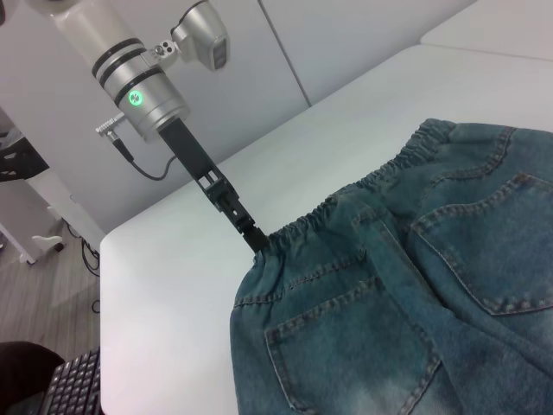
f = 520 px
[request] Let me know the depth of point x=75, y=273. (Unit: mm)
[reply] 2181
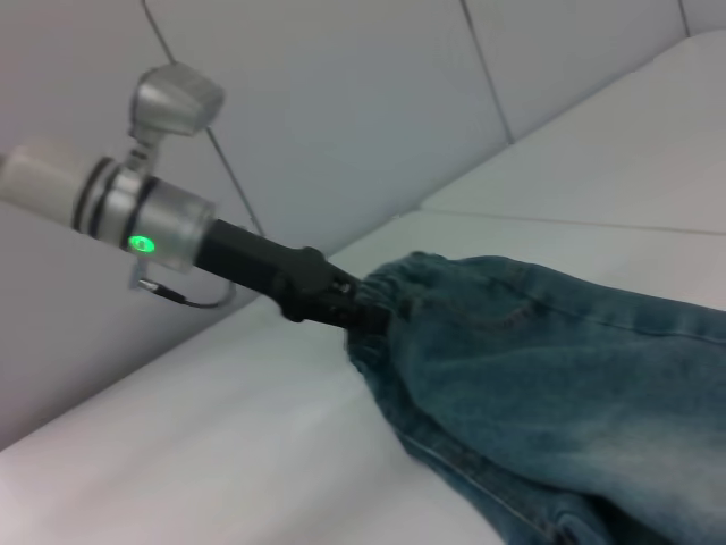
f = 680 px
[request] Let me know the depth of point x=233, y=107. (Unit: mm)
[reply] 813
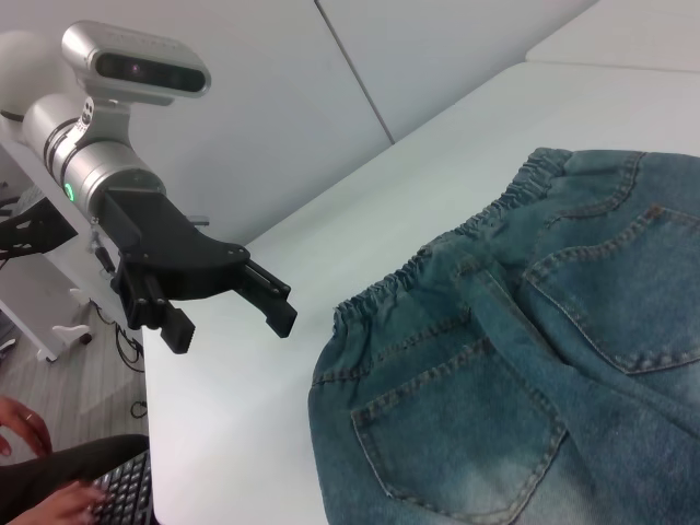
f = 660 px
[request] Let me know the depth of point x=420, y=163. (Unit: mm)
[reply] 762
